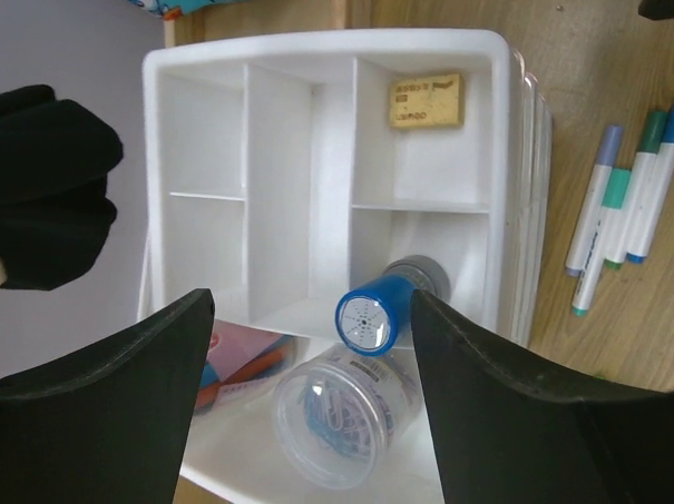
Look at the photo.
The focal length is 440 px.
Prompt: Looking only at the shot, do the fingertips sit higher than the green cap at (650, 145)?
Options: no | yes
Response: no

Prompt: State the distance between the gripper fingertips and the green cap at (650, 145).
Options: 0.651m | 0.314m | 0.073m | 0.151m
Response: 0.314m

